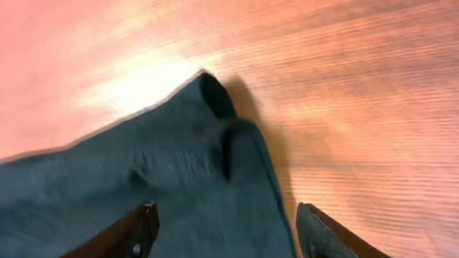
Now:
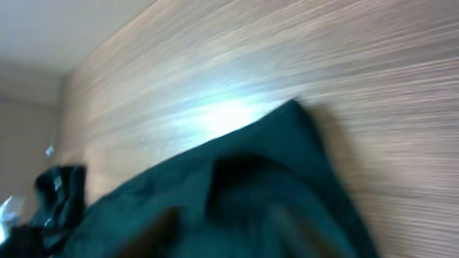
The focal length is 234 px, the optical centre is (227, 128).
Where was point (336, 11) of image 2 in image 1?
out of view
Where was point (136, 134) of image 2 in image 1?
[40, 115]
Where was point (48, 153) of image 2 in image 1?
out of view
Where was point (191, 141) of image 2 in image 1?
[102, 121]
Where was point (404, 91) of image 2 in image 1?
[317, 55]
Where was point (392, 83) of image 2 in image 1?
[306, 47]
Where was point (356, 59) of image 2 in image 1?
[272, 21]
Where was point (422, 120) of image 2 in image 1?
[333, 86]
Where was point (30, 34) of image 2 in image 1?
out of view
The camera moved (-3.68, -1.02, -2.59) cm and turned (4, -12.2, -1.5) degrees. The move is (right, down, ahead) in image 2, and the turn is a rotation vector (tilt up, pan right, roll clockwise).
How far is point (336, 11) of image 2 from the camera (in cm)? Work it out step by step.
Match in image 1: out of view, so can't triangulate
Depth by eye ~ 21.8 cm
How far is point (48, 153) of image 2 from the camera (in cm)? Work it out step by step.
Match in image 1: out of view, so can't triangulate
Depth by eye ~ 80.4 cm
